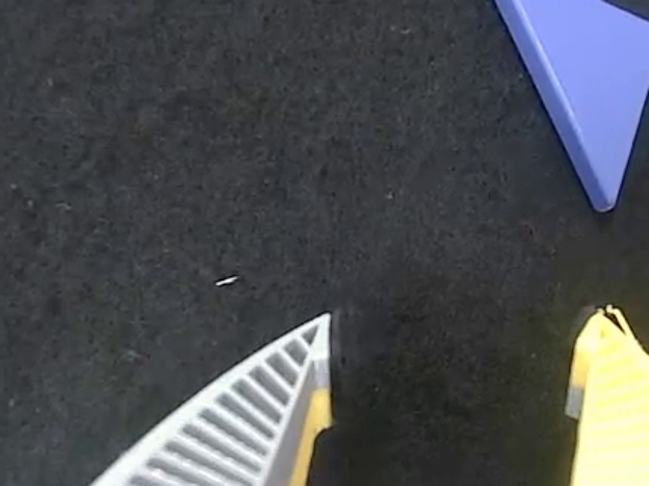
Input: depth of point (267, 299)
[centimeters] Number only.
Output: 14.9
Input: How far off is the purple triangle at (584, 76) from whoever took this picture? [centimeters] Number only.
Output: 15.9
Input: What's the as-the-crow-flies distance from the purple triangle at (584, 76) to point (341, 132)? [centimeters] Number only.
Output: 6.0
Input: Give an estimate of the distance between point (625, 254) and point (399, 138). [centimeters] Number only.
Output: 6.2
Input: Find the depth of point (325, 110). [centimeters] Number only.
Output: 15.5
Input: Measure how far point (325, 110) and point (267, 299) are from each other. [centimeters] Number only.
Output: 4.4
Input: Report the depth value at point (625, 254). [centimeters] Number only.
Output: 16.1
Input: Compute the depth of point (221, 136) in camera coordinates. [centimeters] Number only.
Output: 15.2
